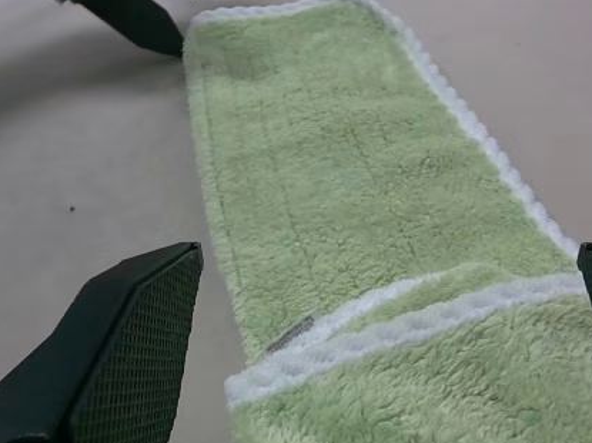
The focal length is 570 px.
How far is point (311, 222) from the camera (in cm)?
20.7
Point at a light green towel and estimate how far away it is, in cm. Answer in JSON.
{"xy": [425, 395], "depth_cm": 13.6}
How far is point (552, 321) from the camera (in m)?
0.147
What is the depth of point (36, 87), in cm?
28.9
